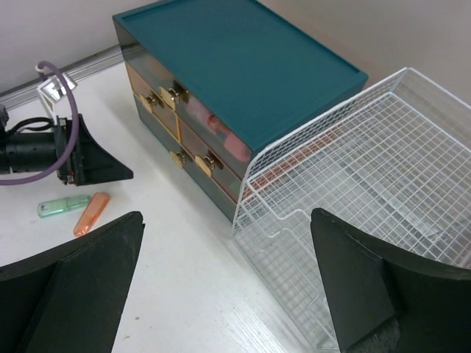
Align with the small brass knob at (179, 157): left or right? Answer: left
What is the forward (approach-axis) distance from the jaw tips to the small brass knob at (179, 157) in millimetres? Answer: about 288 mm
